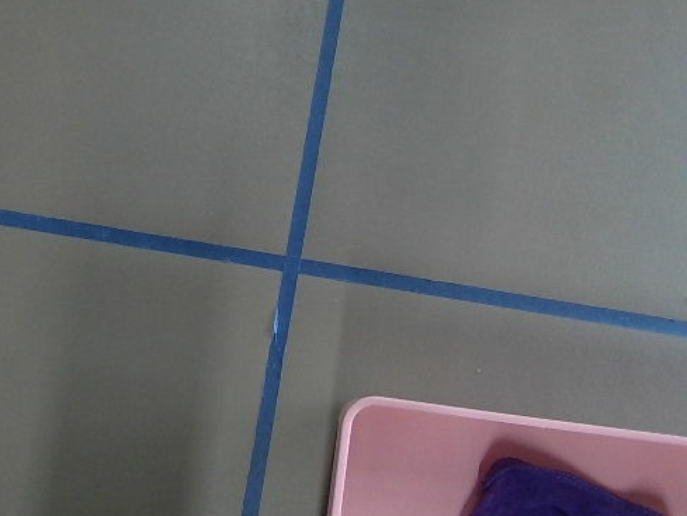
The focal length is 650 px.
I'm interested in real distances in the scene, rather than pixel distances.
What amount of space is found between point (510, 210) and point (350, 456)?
187 mm

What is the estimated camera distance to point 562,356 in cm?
42.2

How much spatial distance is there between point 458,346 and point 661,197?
0.17 meters

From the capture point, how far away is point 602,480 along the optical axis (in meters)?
0.41

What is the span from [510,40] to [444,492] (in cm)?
29.8

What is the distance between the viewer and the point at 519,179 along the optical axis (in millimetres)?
433

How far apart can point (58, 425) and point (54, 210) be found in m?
0.13

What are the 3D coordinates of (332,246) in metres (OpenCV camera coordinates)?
(-0.007, -0.007, 0.415)

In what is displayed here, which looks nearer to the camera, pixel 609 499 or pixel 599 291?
pixel 609 499

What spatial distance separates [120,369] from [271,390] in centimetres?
9.4

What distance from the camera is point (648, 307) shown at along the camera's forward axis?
431 mm

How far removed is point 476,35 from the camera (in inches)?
17.42

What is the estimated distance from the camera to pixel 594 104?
0.45 metres

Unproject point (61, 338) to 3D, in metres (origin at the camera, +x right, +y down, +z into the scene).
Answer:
(-0.174, 0.049, 0.390)

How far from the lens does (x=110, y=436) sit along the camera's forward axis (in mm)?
386

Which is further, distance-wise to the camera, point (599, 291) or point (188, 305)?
point (599, 291)

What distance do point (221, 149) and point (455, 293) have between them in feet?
0.58

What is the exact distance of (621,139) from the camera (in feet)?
1.46

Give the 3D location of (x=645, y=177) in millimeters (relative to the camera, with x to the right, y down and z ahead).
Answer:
(199, -53, 442)

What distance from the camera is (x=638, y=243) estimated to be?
0.44 m
